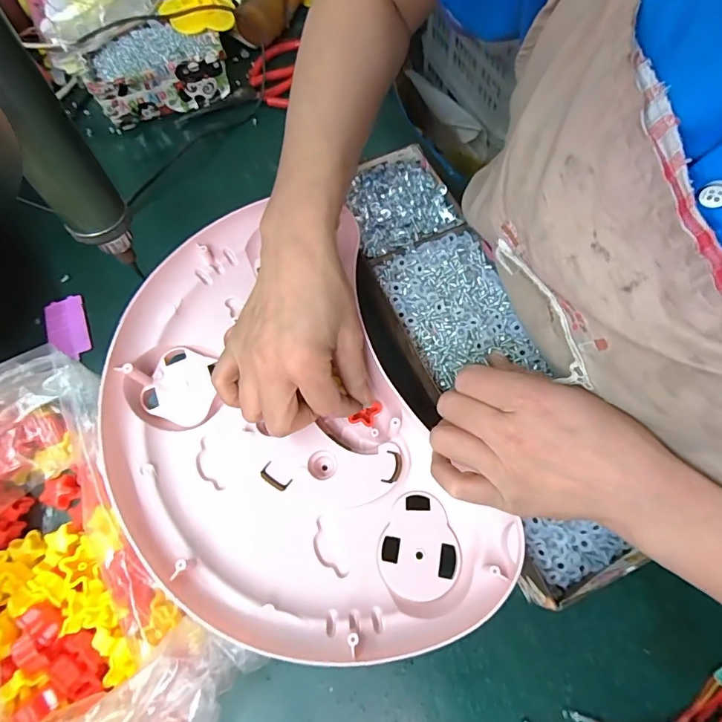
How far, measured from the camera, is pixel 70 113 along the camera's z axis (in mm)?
508

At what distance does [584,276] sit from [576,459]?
0.101 metres

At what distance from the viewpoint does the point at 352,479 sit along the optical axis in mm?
312

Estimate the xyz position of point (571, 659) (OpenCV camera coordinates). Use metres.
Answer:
(0.144, 0.204, 0.302)

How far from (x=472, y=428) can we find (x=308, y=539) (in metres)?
0.135

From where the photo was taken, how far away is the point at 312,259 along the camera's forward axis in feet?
0.914

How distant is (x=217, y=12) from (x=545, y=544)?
59.1cm

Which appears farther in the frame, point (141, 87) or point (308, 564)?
point (141, 87)

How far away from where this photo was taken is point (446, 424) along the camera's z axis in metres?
0.277

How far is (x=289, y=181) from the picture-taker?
297 millimetres

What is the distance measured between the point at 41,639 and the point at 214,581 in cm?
11.4

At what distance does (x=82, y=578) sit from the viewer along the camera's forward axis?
0.302 metres

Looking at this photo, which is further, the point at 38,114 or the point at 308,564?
the point at 308,564

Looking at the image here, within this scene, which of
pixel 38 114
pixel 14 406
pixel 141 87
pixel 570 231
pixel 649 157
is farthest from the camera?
pixel 141 87

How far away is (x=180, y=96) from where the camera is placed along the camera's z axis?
0.495 meters

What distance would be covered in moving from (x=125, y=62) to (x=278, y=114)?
16.4 centimetres

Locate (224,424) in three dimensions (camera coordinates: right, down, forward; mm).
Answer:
(-102, 48, 331)

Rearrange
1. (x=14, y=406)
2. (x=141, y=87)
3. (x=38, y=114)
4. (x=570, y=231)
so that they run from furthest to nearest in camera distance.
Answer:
(x=141, y=87) → (x=14, y=406) → (x=38, y=114) → (x=570, y=231)

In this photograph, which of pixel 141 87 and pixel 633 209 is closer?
pixel 633 209

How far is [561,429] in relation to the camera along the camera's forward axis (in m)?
0.245

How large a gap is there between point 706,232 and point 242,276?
1.039ft

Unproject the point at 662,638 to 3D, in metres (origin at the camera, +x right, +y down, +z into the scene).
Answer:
(0.209, 0.192, 0.306)

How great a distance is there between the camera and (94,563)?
31.0cm
